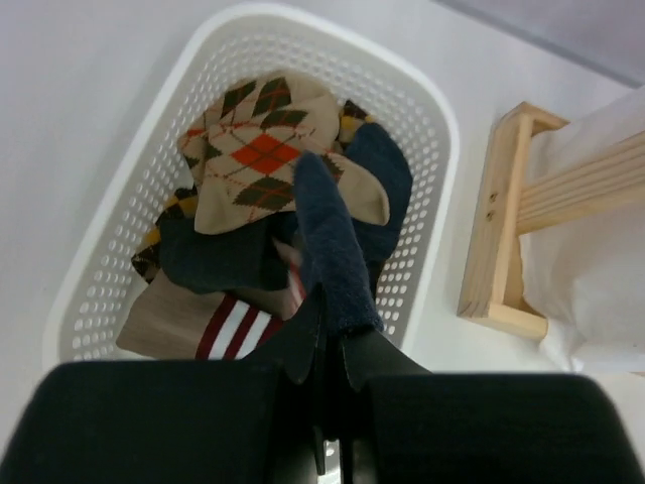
Estimate the camera's range to the surface at (593,65). I need it in metres.
Answer:
0.538 metres
depth of the surface at (16,193)
I need it in metres.
Answer:
0.330 metres
Where in the image can you see the basket?
Answer:
(435,112)
